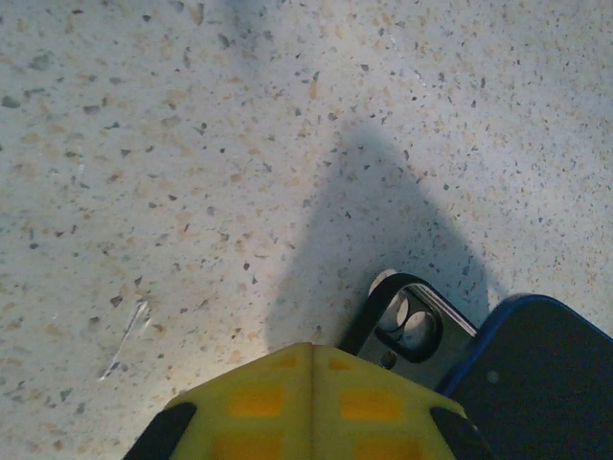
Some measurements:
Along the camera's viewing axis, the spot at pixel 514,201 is 18.1 cm out.
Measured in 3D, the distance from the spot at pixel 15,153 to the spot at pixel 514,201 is 19.5 cm.
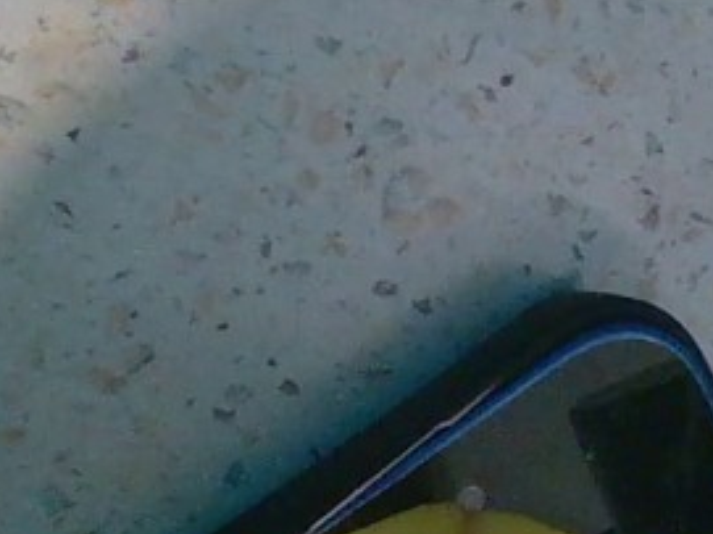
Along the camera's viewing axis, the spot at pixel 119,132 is 9.7 cm out.
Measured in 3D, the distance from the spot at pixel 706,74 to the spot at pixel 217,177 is 6.1 cm.
